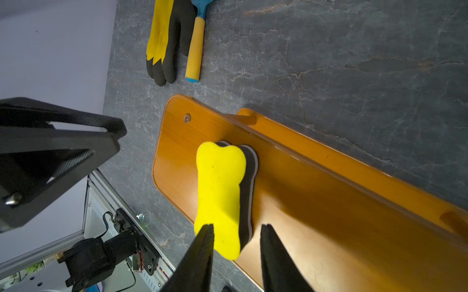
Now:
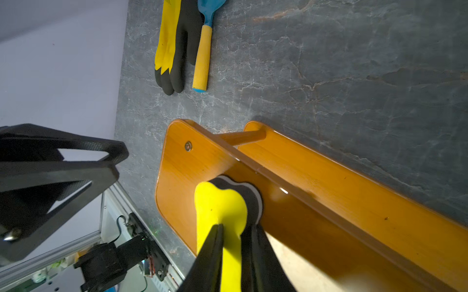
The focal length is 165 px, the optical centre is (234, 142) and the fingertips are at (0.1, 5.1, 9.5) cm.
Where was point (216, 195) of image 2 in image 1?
[217, 152]
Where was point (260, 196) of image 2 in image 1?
[256, 154]
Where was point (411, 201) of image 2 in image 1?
[383, 173]
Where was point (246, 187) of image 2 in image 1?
[243, 147]
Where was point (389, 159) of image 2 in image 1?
[364, 137]
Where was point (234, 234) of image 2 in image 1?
[233, 184]
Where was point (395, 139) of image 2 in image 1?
[369, 120]
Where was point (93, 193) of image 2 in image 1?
[94, 162]
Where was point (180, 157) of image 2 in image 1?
[179, 129]
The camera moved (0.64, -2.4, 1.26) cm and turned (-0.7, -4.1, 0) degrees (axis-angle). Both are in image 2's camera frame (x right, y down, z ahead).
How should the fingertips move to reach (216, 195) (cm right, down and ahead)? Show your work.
Match in image 1: (217, 152)
Lens distortion: small
With the camera's turn undone = (217, 152) rotated by (0.7, 4.1, 0) degrees = (229, 150)
Shift in y = 150 − 195 = -45 px
Pixels from centre = 150 − 142 = 8 px
Depth = (focal length × move down − pixels from centre × move ahead) / shift = (165 × (-2.4) − 8 × 1.26) / (-45) = (-396 − 10.08) / (-45) = -406.08 / (-45) = 9.0 cm
Right of the camera ≈ -1.0 cm
Down from the camera ≈ 2.7 cm
Offset = (right, down, depth) − fingertips = (-1.0, 2.7, 9.0) − (0.1, 5.1, 9.5) = (-1.1, -2.4, -0.5) cm
Would the fingertips close on that exact spot? no
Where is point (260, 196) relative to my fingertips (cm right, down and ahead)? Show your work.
Match in image 1: (256, 154)
Lens distortion: small
With the camera's turn undone = (256, 154) rotated by (0.7, 4.1, 0) degrees = (268, 152)
Shift in y = 152 − 196 = -44 px
Pixels from centre = 152 − 142 = 10 px
Depth = (focal length × move down − pixels from centre × move ahead) / shift = (165 × (-2.4) − 10 × 1.26) / (-44) = (-396 − 12.6) / (-44) = -408.6 / (-44) = 9.3 cm
Right of the camera = (x − centre x) × depth / focal length = (260 − 234) × 9.3 / 165 = 1.5 cm
Down from the camera = (y − centre y) × depth / focal length = (196 − 142) × 9.3 / 165 = 3.0 cm
Offset = (right, down, depth) − fingertips = (1.5, 3.0, 9.3) − (0.1, 5.1, 9.5) = (1.4, -2.1, -0.2) cm
Would the fingertips close on that exact spot? no
